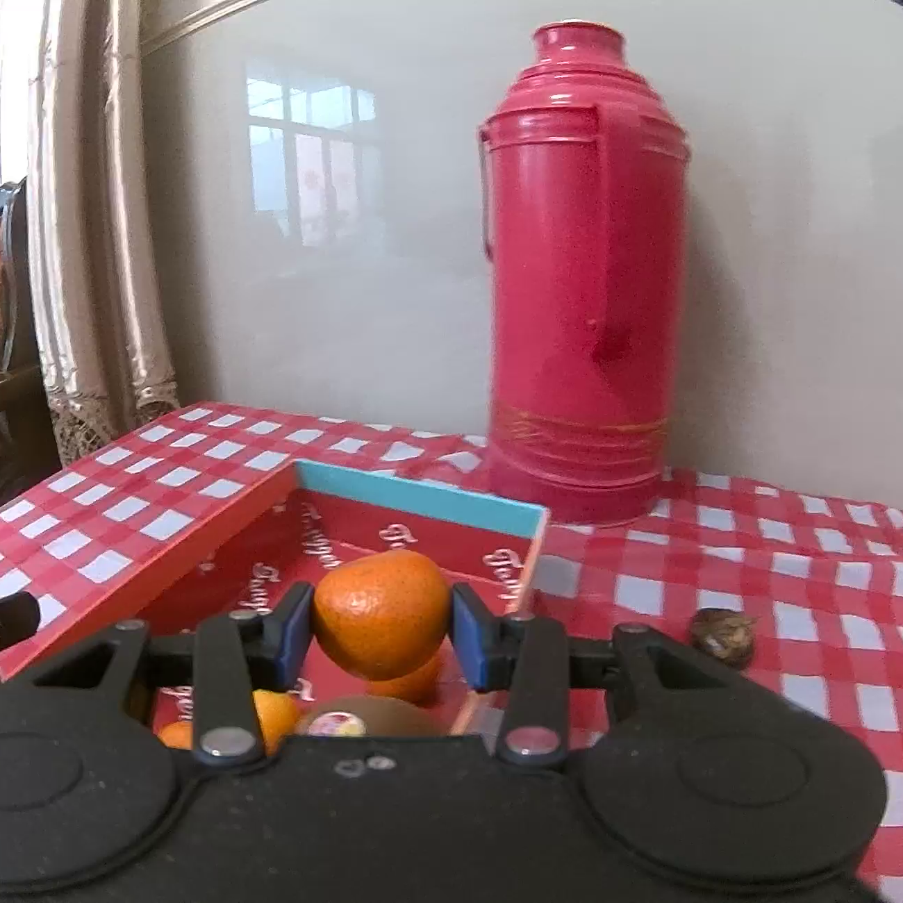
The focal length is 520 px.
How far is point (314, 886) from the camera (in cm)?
3.5
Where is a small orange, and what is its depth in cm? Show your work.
Pixel: (378, 614)
Opposite edges: (316, 634), (450, 599)
Size in pixels = √((450 − 316)² + (634 − 599)²) = 138 px
Physical size ≈ 3.4 cm
Distance from the camera = focal length × physical size ÷ size in pixels = 520 × 3.4 ÷ 138 = 12.8 cm
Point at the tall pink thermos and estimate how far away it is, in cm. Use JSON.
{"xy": [580, 298], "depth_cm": 28.9}
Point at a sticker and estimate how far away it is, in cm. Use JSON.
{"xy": [338, 724], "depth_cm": 17.0}
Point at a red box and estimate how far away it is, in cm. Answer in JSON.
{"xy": [230, 527], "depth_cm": 29.1}
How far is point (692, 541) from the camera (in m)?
0.324
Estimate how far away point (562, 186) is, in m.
0.265
